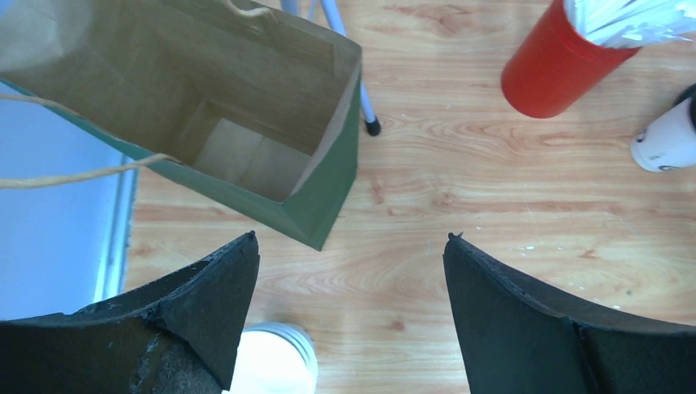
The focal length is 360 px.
Q: left or right of the jaws: the lid near 272,373
Use a full sentence.
A: In the photo, the lid near 272,373 is found to the left of the gripper.
Q: What's the range from the camera to the lid near 272,373? I need it in m. Use a full sentence.
A: The distance between the lens and the lid near 272,373 is 0.272 meters.
